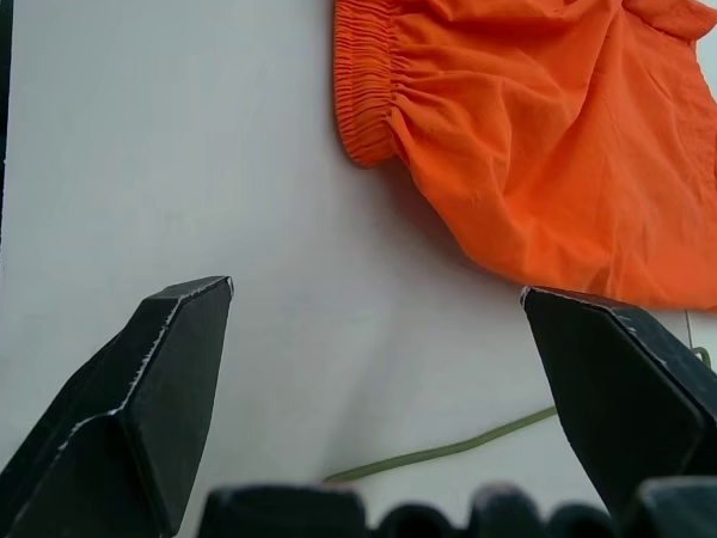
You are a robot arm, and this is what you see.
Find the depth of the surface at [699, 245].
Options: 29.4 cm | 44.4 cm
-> 29.4 cm
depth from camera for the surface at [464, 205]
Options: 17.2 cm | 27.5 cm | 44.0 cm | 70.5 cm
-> 17.2 cm
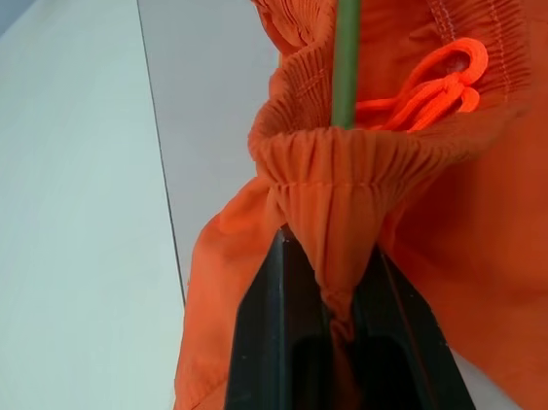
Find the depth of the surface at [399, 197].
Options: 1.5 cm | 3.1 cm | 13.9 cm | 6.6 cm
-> 6.6 cm
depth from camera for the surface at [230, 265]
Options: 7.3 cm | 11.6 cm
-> 11.6 cm
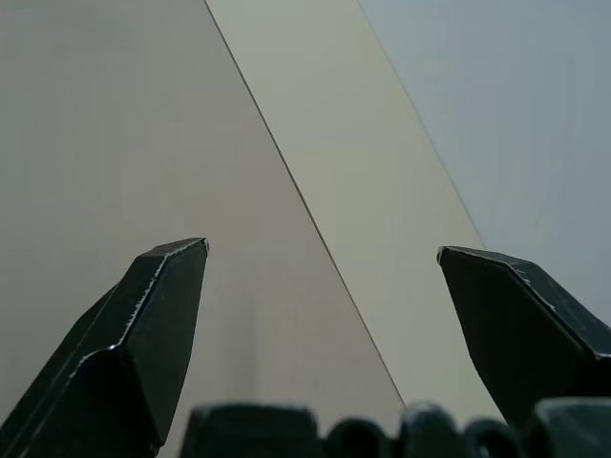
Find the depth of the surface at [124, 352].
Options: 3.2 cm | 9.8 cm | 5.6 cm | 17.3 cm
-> 5.6 cm
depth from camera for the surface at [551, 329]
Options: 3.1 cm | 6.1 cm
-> 6.1 cm
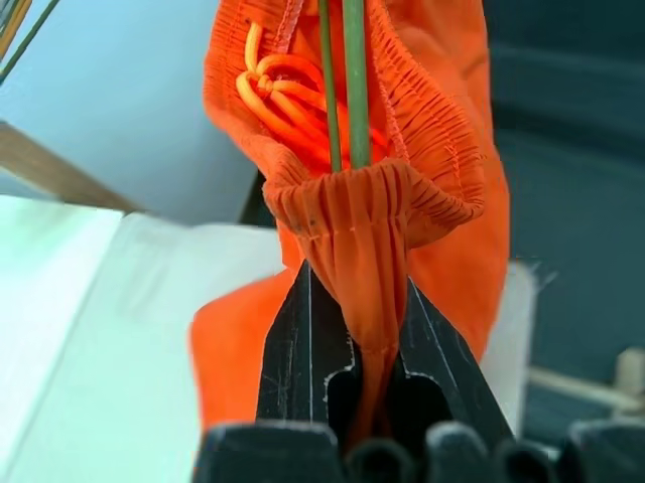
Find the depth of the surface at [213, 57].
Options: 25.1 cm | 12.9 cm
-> 12.9 cm
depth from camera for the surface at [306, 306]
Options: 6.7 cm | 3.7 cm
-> 6.7 cm
